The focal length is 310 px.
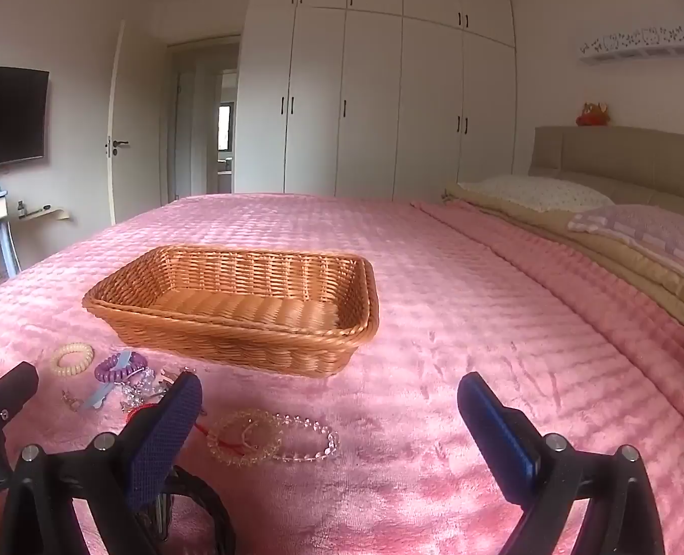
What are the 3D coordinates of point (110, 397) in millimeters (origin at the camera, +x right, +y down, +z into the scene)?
(-195, 99, 194)

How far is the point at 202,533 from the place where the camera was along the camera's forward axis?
11.5cm

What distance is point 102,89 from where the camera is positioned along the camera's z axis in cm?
141.7

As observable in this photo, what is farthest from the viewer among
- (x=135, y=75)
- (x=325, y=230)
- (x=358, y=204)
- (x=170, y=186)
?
(x=170, y=186)

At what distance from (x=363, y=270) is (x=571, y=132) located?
1673 mm

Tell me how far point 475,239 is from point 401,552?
2.776 feet

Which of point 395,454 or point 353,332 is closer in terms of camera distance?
point 395,454

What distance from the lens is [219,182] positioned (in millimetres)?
4085

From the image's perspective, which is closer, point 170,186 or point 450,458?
point 450,458

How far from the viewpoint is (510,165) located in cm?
210.5

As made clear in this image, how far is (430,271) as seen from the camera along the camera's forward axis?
1.806 feet

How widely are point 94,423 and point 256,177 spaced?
2.096m

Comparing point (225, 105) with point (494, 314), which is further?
point (225, 105)

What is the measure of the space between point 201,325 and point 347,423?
134 millimetres

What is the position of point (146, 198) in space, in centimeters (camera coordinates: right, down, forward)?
(-173.6, -73.0, 232.3)

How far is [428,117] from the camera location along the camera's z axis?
196.1cm

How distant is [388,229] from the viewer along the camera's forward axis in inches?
33.86

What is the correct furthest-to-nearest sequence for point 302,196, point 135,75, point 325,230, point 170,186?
1. point 170,186
2. point 135,75
3. point 302,196
4. point 325,230

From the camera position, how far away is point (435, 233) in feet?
2.892

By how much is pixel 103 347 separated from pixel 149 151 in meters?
2.743

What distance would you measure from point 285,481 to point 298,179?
82.92 inches

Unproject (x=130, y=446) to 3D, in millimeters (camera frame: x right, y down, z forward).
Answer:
(-54, 43, 58)

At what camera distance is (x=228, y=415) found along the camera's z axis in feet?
0.685
